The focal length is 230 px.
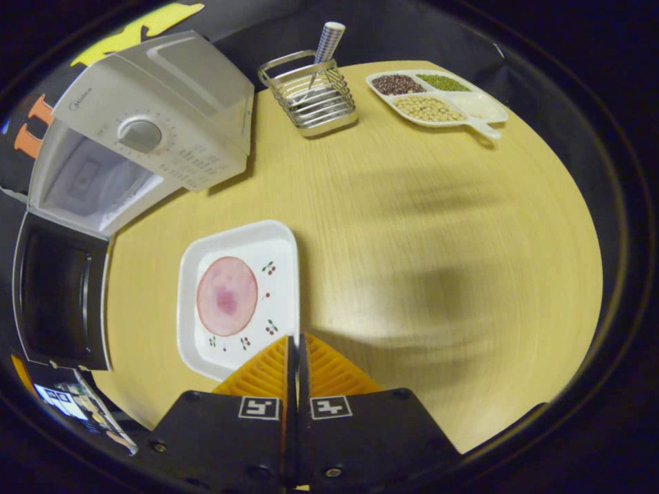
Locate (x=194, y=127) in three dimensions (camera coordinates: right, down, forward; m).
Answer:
(-0.114, -0.125, 0.142)

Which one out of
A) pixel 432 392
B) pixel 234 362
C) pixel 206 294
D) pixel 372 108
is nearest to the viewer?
pixel 432 392

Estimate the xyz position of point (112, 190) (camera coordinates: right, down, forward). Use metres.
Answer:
(-0.377, -0.124, 0.232)

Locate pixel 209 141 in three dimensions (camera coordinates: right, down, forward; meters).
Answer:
(-0.110, -0.118, 0.165)

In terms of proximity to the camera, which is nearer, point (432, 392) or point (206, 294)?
point (432, 392)

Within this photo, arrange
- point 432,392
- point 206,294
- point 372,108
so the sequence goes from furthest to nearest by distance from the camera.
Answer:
point 372,108
point 206,294
point 432,392

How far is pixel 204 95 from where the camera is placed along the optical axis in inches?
5.78

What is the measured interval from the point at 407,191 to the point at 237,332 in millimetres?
208

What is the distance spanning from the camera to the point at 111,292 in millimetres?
273

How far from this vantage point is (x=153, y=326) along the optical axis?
0.212 meters

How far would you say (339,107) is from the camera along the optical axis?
0.673 feet

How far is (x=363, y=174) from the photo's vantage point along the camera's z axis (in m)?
0.197

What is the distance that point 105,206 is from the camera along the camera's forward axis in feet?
0.854

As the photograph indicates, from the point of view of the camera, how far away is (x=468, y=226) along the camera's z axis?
15.7 cm

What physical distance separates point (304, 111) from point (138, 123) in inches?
7.29

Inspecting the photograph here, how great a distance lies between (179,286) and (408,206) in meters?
0.243

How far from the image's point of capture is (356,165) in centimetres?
20.2

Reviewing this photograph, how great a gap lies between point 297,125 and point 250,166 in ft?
0.272

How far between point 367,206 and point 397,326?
0.114m

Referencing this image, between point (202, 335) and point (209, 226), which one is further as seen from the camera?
point (209, 226)

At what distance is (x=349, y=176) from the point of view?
20.0 centimetres

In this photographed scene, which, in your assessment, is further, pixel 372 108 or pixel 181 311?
pixel 372 108

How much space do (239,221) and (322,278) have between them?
0.385 ft
